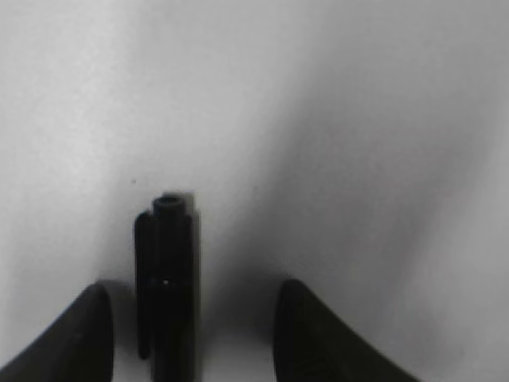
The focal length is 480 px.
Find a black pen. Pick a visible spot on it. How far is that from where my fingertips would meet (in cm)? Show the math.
Where the fingertips would meet: at (196, 320), depth ≈ 12.1 cm
Black pen: at (163, 232), depth ≈ 10.0 cm
Forward = object depth - fingertip depth = 10.0 - 12.1 = -2.1 cm
Right of the fingertips ≈ -0.7 cm
Down from the fingertips ≈ -2.3 cm
Straight-line distance = sqrt(forward^2 + right^2 + down^2) = sqrt((-2.1)^2 + (-0.7)^2 + (-2.3)^2) = 3.2 cm
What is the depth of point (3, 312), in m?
0.116
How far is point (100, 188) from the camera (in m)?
0.104
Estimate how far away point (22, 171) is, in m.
0.103
